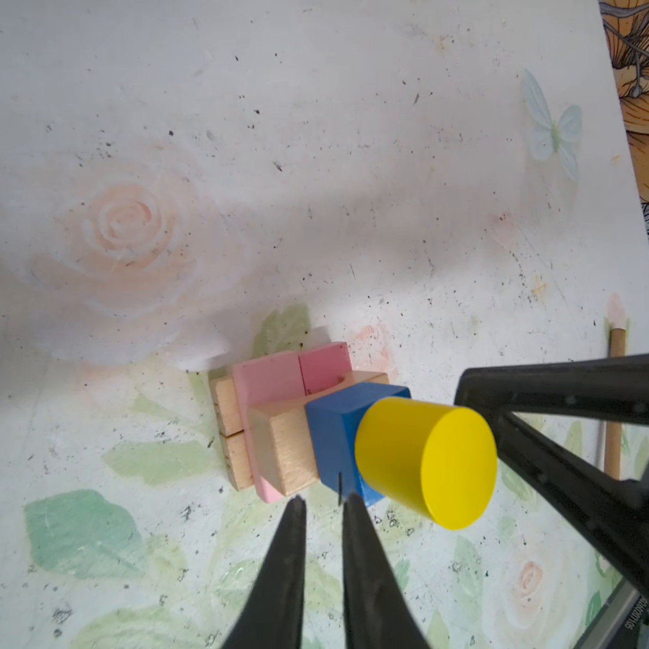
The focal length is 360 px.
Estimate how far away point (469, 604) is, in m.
0.257
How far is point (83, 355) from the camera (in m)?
0.159
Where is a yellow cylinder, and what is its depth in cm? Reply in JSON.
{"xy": [424, 447], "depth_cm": 9.4}
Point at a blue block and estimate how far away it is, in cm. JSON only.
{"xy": [337, 411], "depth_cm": 12.2}
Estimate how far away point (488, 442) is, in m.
0.105
